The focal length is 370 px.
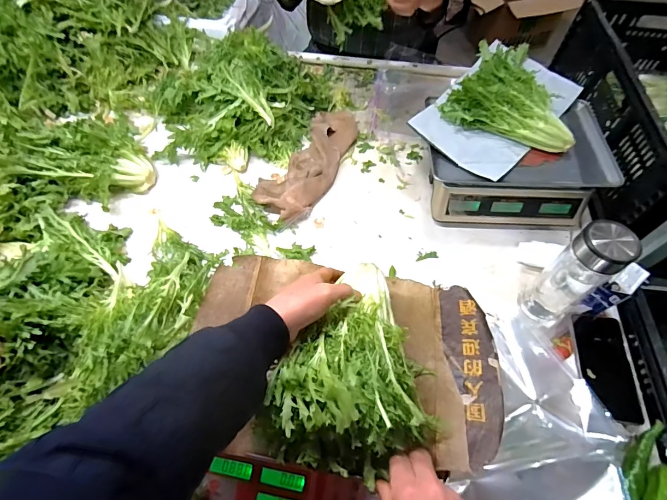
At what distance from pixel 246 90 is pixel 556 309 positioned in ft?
2.389

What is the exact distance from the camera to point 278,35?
4.274ft

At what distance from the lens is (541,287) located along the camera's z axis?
601 millimetres

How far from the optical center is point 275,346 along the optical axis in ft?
1.241

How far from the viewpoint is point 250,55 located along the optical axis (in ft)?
2.586

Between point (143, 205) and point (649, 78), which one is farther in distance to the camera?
point (649, 78)

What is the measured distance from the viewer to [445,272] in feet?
2.254

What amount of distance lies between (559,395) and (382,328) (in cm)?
32.2

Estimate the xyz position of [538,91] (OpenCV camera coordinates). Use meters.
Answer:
(0.375, -0.290, 0.676)

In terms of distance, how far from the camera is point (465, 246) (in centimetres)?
72.1

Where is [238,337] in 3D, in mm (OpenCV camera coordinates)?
(-90, 83, 352)

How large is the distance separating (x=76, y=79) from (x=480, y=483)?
45.22 inches

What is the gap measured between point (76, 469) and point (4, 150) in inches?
29.88

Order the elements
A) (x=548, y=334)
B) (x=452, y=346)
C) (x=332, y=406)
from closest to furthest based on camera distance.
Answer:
(x=332, y=406)
(x=452, y=346)
(x=548, y=334)

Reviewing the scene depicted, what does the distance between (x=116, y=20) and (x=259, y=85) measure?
17.22 inches

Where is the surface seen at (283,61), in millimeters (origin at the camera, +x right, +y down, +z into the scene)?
(-118, -443, 870)

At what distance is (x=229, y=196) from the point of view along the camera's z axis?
0.783 metres

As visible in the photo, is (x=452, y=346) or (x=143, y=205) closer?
(x=452, y=346)

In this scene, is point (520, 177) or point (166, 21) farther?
point (166, 21)

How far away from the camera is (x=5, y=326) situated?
50.7 centimetres

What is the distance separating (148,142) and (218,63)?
0.239 m

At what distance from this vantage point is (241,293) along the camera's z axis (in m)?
0.520

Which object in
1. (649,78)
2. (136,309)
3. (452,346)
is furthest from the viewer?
(649,78)
